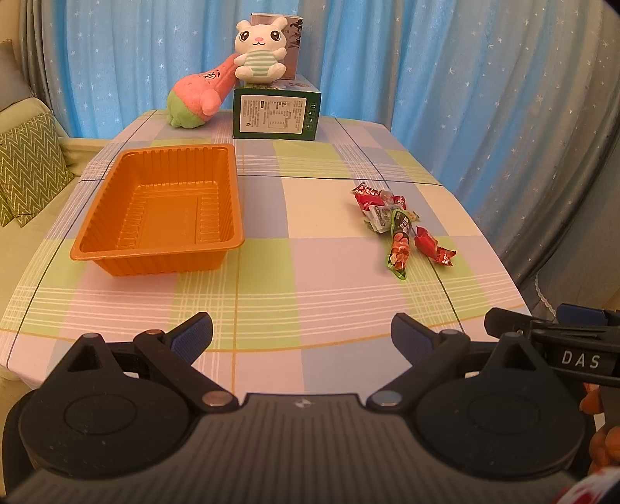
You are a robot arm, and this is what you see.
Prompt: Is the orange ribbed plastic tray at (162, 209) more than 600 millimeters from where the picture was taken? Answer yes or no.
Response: no

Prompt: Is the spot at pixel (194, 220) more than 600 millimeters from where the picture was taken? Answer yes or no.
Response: no

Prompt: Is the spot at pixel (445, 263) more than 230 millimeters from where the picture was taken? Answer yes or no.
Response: yes

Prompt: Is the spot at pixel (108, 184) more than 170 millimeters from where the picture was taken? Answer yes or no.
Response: yes

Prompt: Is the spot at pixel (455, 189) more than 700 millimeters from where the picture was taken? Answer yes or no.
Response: yes

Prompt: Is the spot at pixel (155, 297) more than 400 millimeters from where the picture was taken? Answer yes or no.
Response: no

